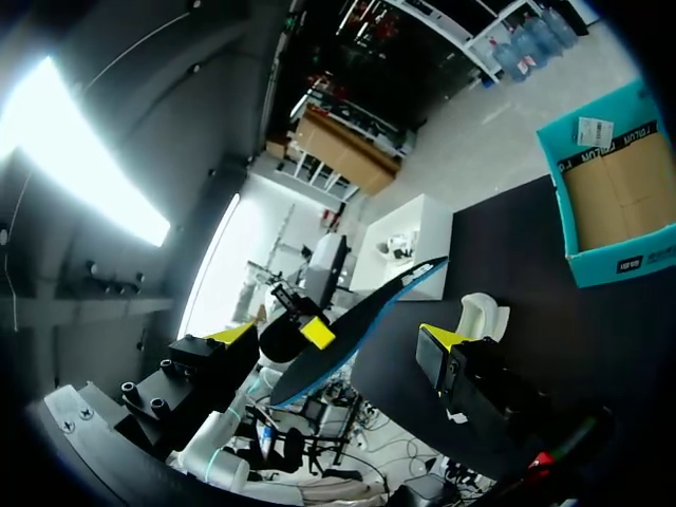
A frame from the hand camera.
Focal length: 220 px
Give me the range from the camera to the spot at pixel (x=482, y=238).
21.3 inches

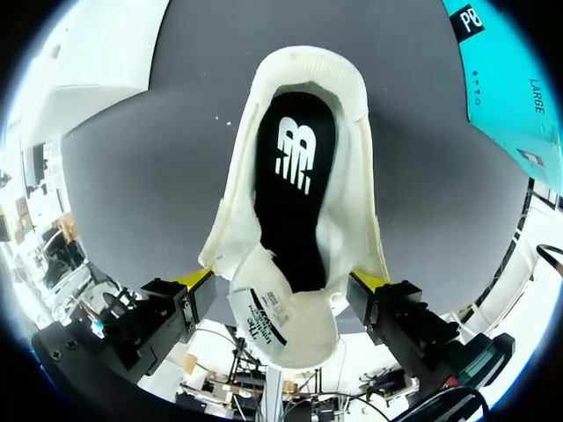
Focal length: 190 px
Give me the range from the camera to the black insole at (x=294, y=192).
6.1 inches

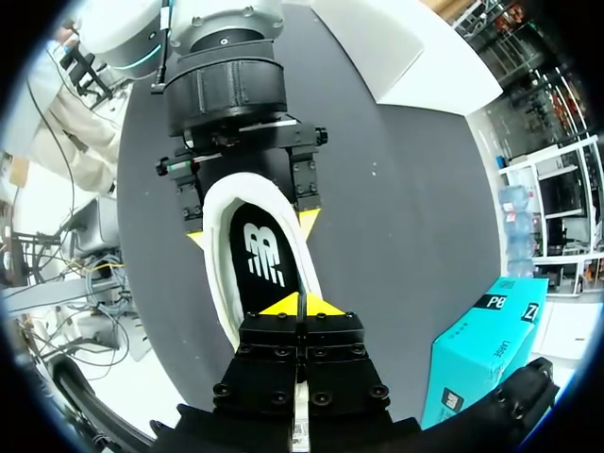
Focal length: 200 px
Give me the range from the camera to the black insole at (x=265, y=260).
6.7 inches

